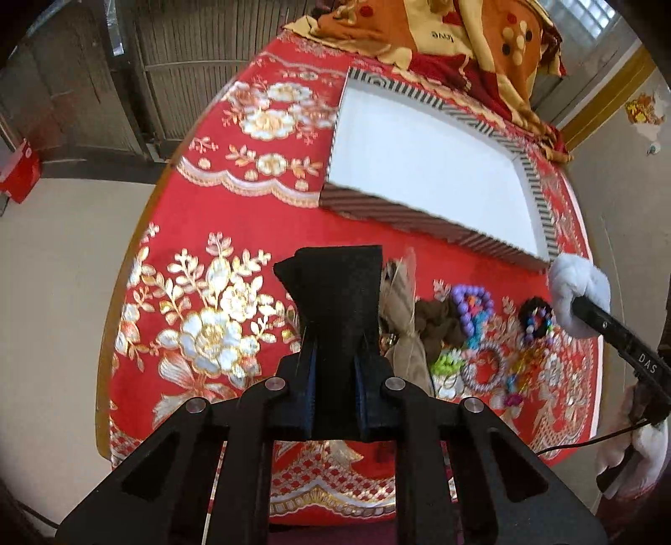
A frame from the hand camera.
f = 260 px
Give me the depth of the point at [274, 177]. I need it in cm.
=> 23.2 centimetres.
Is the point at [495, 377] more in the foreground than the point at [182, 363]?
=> No
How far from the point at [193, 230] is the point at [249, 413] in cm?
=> approx 18.3 centimetres
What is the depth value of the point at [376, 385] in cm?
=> 7.7 centimetres, roughly.
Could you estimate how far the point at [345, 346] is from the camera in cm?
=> 10.7 centimetres.
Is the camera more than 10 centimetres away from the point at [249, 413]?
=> No
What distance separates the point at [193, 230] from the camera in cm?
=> 19.8 centimetres.
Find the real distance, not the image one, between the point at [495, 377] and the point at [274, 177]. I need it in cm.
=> roughly 30.6 centimetres
